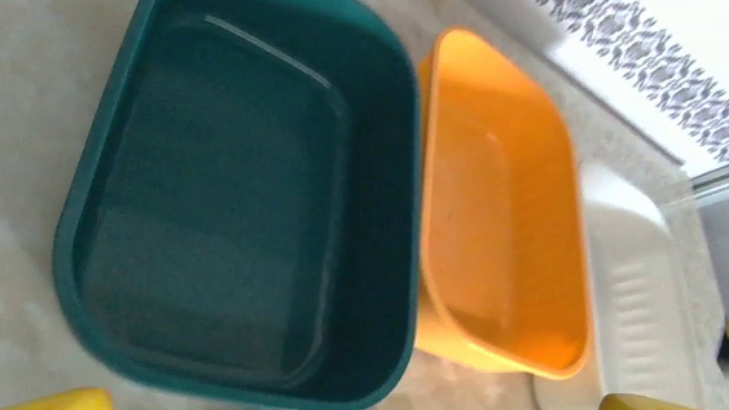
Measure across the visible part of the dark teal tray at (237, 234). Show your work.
True size ≈ 16.3 cm
Edges: (93, 123), (417, 230)
Size in the image = √((417 - 93)² + (230 - 123)²) = 341 px
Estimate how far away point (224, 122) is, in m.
0.302
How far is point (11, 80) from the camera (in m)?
0.242
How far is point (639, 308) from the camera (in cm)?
49.2
